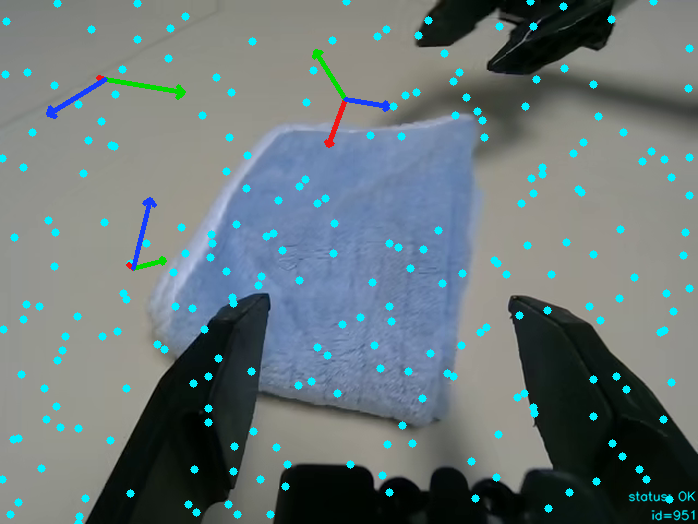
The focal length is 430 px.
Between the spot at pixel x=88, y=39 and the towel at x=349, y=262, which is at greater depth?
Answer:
spot at pixel x=88, y=39
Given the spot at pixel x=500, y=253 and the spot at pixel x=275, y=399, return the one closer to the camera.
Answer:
spot at pixel x=275, y=399
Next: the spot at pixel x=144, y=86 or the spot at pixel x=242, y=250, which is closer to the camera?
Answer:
spot at pixel x=242, y=250
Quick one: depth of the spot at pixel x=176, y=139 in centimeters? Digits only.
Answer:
30.9
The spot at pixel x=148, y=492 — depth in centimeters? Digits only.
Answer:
6.3
